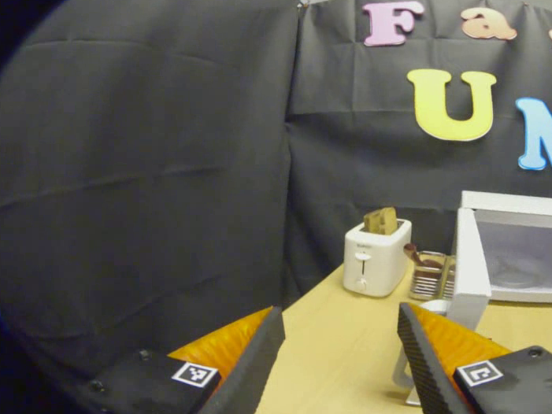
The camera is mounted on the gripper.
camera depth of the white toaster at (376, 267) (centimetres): 51.6
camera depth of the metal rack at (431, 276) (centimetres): 48.2
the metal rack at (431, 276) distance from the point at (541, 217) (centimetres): 29.9
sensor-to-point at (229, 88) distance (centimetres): 75.4
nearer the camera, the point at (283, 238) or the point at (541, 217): point at (541, 217)
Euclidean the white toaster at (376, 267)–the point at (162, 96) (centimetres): 75.3
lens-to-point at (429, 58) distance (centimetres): 69.3
